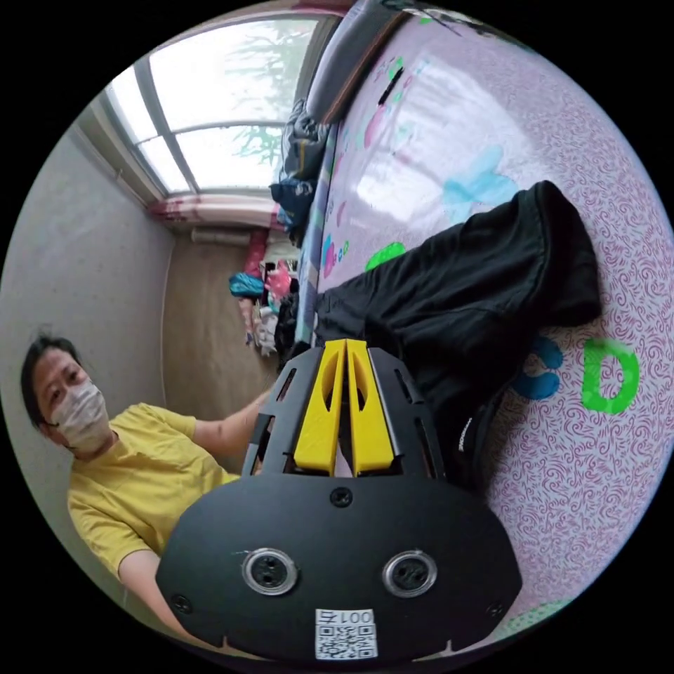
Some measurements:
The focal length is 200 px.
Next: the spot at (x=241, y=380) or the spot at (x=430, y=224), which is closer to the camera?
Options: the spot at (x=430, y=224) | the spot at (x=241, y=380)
the spot at (x=430, y=224)
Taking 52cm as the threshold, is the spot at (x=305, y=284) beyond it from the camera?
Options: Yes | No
Yes
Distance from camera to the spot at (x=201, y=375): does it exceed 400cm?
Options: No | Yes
No
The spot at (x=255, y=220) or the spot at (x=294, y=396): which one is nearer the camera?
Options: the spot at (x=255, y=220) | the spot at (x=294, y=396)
the spot at (x=294, y=396)
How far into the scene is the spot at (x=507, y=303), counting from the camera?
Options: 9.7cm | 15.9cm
9.7cm
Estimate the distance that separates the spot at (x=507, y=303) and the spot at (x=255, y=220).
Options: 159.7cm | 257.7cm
257.7cm
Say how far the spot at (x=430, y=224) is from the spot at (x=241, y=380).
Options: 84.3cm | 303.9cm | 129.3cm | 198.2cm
303.9cm
